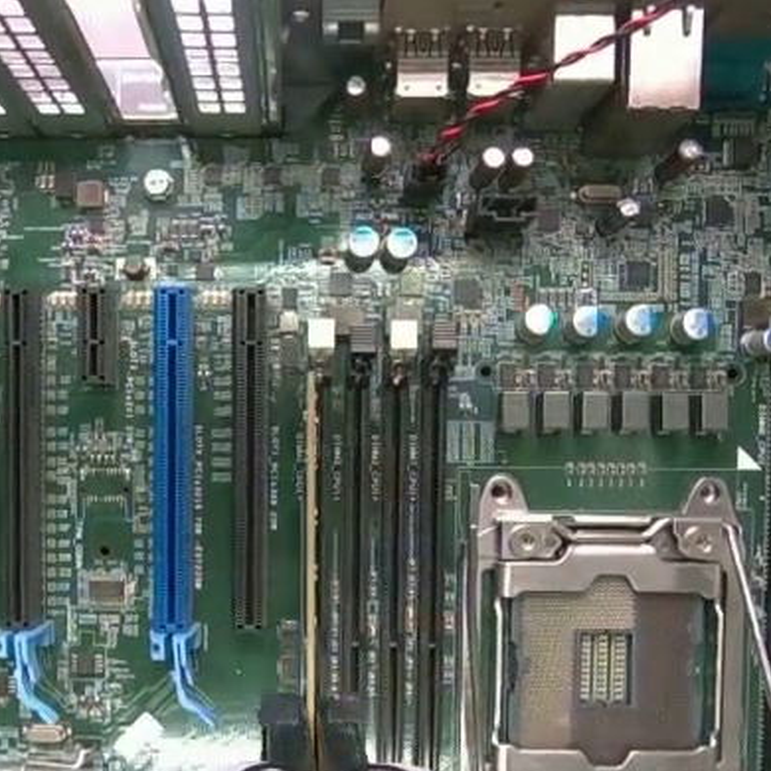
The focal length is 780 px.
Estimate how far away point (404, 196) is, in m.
0.21
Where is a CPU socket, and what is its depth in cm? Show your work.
Location: (613, 619)
Edges: (483, 659), (746, 656)
Size in pixels = sqrt((746 - 483)**2 + (659 - 656)**2) = 263 px
Real size ~ 7.0 cm
Distance from the camera = focal length * real size / size in pixels = 780 * 7.0 / 263 = 20.8 cm
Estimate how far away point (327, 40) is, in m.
0.19
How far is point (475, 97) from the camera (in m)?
0.20
